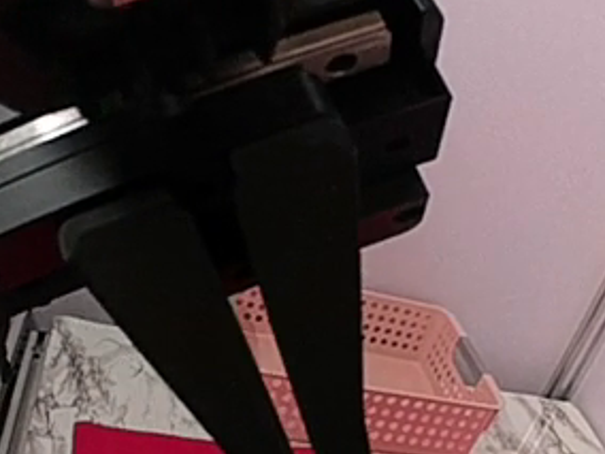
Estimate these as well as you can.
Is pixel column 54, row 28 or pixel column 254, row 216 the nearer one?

pixel column 54, row 28

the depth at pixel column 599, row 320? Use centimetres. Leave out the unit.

94

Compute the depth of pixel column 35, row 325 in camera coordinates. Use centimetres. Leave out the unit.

75

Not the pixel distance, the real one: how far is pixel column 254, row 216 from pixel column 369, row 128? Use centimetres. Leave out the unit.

4

